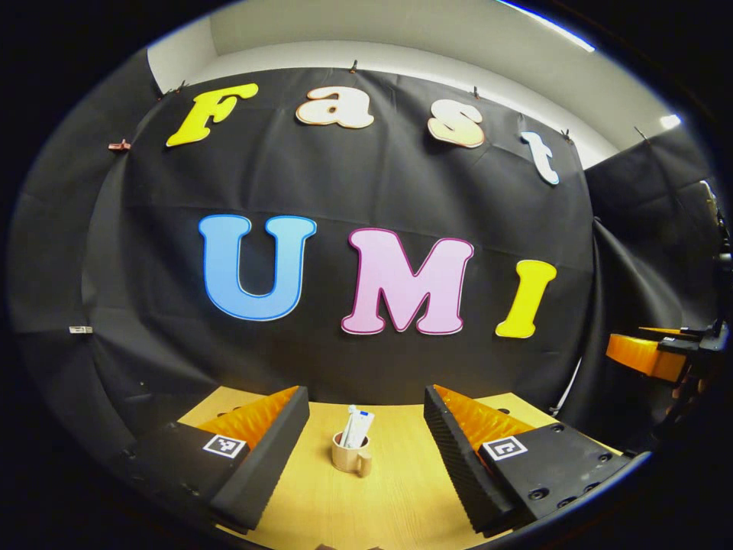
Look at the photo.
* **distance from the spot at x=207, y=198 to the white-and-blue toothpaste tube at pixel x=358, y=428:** 77 centimeters
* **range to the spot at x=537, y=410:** 56 centimeters
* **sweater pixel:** Sweater not found
